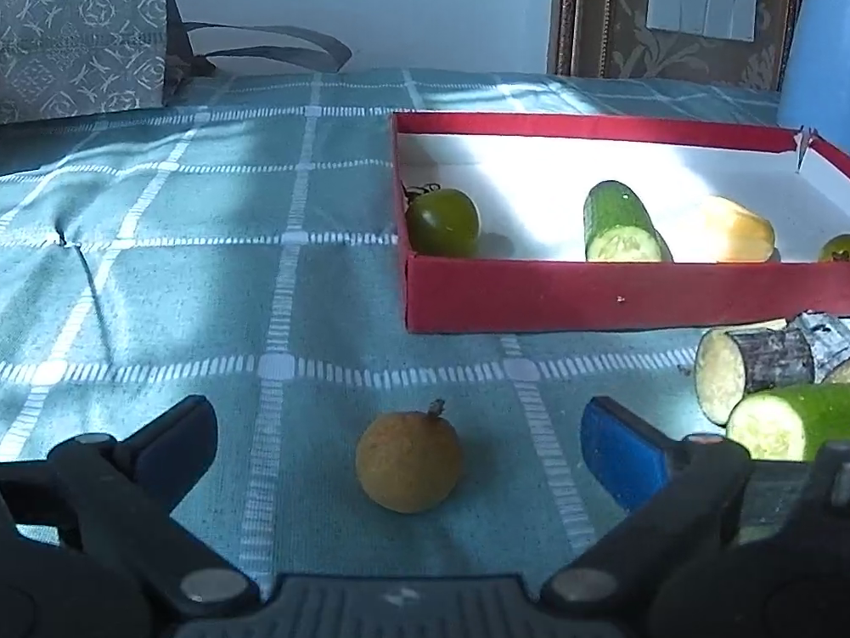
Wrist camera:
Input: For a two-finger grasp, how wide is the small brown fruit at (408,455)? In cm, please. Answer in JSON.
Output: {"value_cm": 2.9}
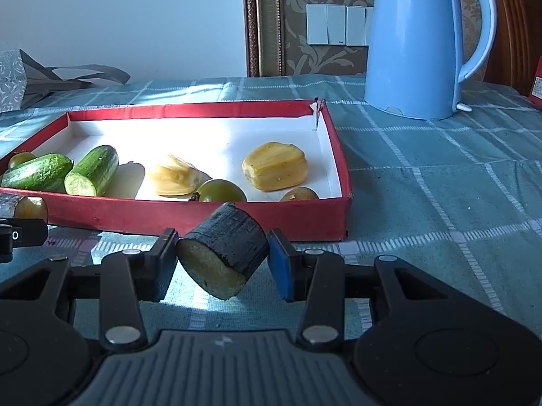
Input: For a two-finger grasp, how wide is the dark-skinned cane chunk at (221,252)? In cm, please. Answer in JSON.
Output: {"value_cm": 3.5}
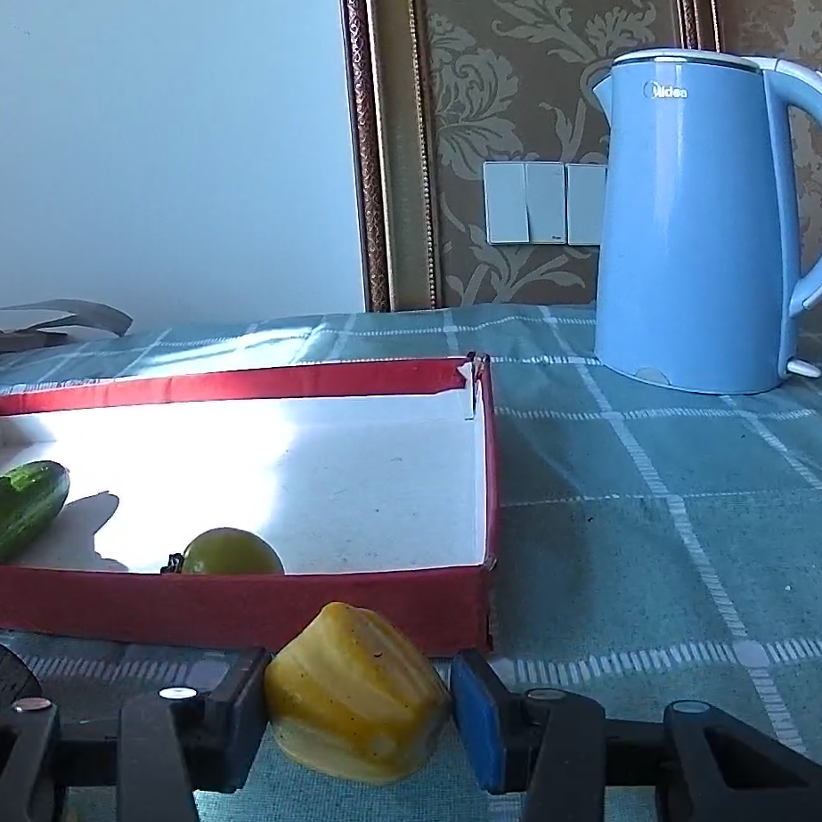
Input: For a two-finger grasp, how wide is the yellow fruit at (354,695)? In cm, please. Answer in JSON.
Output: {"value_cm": 3.5}
